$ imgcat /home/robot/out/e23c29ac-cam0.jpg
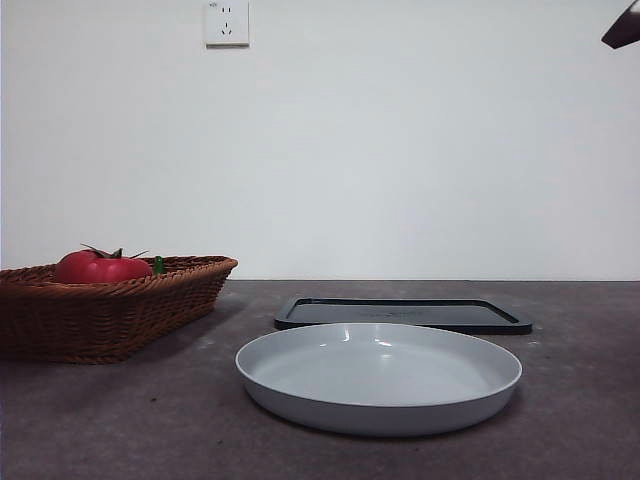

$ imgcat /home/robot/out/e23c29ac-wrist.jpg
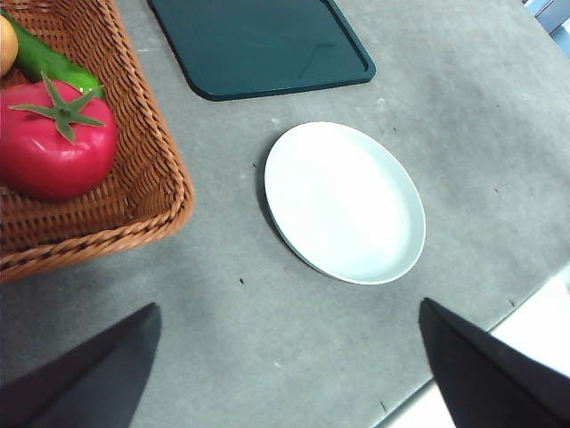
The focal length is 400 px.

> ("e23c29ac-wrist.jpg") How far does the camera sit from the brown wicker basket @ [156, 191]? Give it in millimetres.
301 millimetres.
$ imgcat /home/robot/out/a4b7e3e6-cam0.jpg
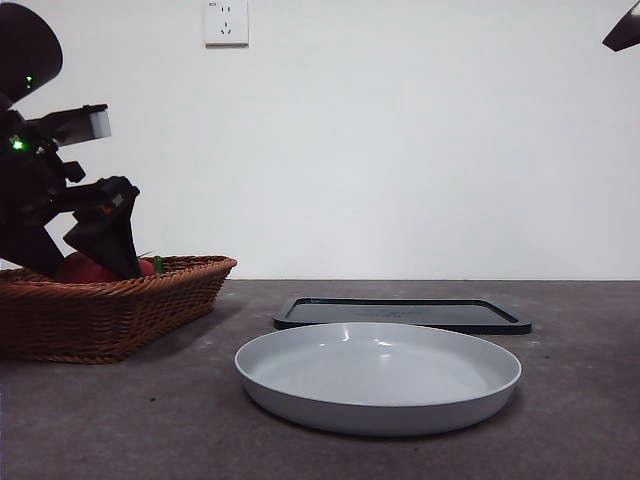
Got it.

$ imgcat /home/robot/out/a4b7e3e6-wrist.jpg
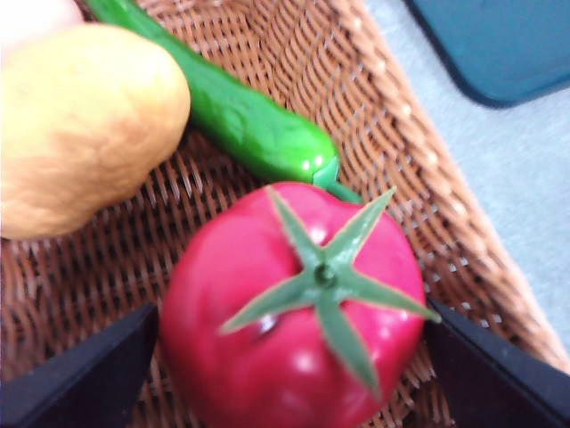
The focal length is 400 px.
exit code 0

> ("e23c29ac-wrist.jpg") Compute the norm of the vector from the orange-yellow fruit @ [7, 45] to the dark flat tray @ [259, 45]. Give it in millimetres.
265 millimetres.
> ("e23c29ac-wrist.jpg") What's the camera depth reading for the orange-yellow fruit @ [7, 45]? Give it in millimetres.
297 millimetres.
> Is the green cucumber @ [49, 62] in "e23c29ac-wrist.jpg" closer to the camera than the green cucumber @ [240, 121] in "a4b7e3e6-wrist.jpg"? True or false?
False.
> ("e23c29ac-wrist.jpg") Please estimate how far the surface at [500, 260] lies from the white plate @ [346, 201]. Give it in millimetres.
214 millimetres.
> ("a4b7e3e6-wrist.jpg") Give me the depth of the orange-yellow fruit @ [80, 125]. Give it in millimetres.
140 millimetres.
